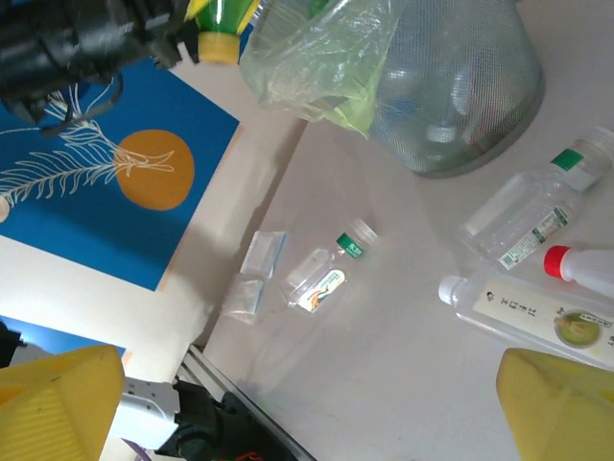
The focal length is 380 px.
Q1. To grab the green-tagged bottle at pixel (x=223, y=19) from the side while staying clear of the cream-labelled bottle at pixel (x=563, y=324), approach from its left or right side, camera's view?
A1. Left.

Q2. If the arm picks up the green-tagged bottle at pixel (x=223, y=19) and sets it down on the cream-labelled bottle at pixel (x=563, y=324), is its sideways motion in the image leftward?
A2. No.

